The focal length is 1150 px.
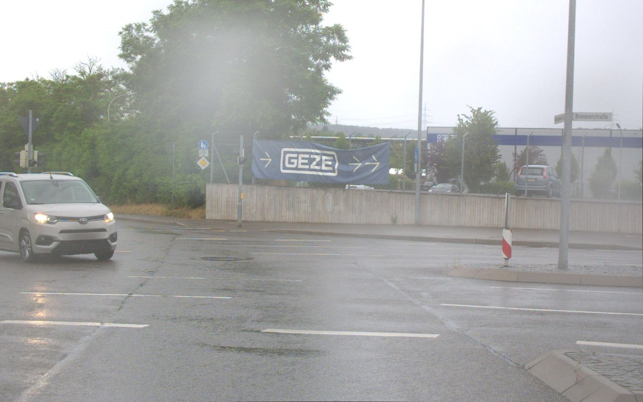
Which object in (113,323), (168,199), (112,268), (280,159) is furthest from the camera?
(168,199)

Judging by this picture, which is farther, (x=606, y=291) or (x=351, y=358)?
(x=606, y=291)

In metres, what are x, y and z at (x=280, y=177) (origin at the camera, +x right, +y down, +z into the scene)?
(-1.52, -0.75, 44.62)

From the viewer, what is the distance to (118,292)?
639 inches

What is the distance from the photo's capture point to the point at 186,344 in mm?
10971

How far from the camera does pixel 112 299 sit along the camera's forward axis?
14.9m

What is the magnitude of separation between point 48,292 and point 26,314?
9.29ft

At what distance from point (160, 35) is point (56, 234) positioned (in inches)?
1511

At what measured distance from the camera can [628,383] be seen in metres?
8.06

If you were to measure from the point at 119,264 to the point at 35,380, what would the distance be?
13.1m

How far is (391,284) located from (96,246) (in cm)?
746

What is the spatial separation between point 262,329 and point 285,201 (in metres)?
32.2

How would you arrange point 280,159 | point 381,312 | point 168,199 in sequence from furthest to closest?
point 168,199
point 280,159
point 381,312

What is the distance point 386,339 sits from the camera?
11.3 meters

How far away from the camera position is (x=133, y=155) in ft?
231

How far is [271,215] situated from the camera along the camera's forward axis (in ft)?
147

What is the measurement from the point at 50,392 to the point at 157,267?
1255 centimetres

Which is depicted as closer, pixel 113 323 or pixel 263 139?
pixel 113 323

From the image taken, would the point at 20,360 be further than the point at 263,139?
No

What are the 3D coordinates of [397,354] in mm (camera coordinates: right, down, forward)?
(692, 1395, 10219)

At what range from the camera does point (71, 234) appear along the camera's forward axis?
878 inches

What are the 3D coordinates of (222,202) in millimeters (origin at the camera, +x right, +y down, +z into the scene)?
(-3936, 215, 46822)

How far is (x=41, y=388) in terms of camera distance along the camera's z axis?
8.57 metres
